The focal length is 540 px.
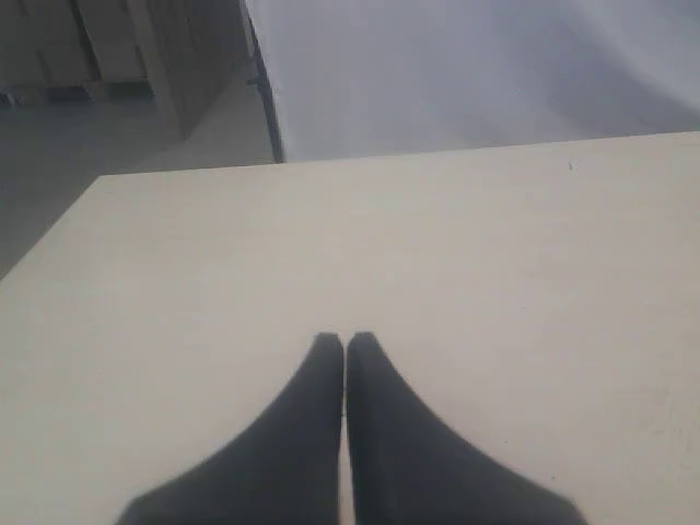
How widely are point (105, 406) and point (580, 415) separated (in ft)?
0.992

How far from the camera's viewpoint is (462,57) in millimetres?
904

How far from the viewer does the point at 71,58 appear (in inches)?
118.88

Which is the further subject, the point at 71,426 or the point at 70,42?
the point at 70,42

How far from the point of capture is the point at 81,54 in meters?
3.001

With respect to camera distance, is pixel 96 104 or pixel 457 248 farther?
pixel 96 104

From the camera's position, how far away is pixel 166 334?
0.421 metres

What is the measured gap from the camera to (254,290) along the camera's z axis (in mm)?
457

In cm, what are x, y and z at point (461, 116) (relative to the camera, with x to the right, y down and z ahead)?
(20.0, -21.6, 95.6)

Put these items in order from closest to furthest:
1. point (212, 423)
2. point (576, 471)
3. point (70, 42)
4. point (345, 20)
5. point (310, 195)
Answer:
point (576, 471) → point (212, 423) → point (310, 195) → point (345, 20) → point (70, 42)

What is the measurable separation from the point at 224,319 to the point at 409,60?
0.636 meters

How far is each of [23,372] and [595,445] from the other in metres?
0.390

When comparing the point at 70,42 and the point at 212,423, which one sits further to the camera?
the point at 70,42

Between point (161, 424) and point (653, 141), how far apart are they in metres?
0.592

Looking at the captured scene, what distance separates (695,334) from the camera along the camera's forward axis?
363mm

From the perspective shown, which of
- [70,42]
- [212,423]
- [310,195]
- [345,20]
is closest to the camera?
[212,423]

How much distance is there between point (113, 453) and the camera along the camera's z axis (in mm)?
332

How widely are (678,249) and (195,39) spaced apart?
2879mm

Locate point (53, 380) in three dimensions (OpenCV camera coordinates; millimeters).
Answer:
(-212, 102, 391)

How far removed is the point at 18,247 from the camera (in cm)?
189.7

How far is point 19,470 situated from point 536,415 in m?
0.314

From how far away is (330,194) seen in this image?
59.1 cm

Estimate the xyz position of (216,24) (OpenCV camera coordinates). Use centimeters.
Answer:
(-76.8, -124.3, 315.5)
